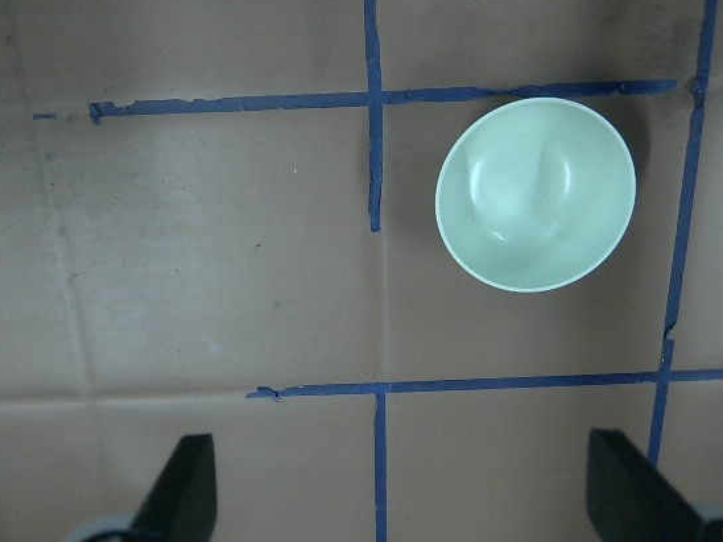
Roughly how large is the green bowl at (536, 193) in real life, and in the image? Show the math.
True span ~ 13.0 cm
Opposite edges: (436, 194), (635, 194)
Apparent span = 635 - 436 = 199 px
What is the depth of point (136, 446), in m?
0.52
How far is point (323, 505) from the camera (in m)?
0.54
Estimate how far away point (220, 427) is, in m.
0.52
